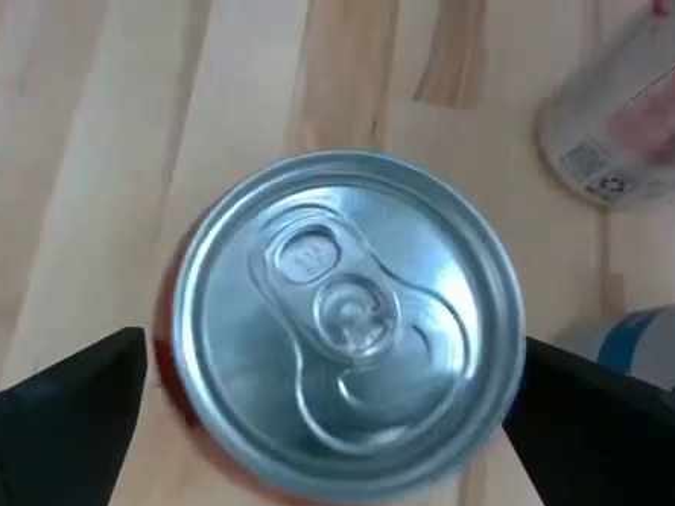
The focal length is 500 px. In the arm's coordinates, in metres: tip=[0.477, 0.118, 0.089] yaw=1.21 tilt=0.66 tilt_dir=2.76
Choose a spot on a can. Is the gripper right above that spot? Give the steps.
Can: pixel (341, 335)
Where the gripper would land: (327, 353)
Error right in the picture ≈ -0.002 m
Error up in the picture ≈ -0.002 m
Picture right, in the arm's axes = (cos(yaw), sin(yaw)) = (cos(1.21), sin(1.21)) = (0.353, 0.936)
Picture up, in the arm's axes = (-sin(yaw), cos(yaw)) = (-0.936, 0.353)
Move = error right × picture right + error up × picture up = -0.002 × (0.353, 0.936) + (-0.002) × (-0.936, 0.353) = (0.001, -0.003) m
Target = tip + move = (0.477, 0.118) + (0.001, -0.003) = (0.478, 0.115) m
Length of the move = √(0.001² + (-0.003)²) = 0.003 m
Lined up (within 0.02 m)? 0.003 < 0.02, so yes
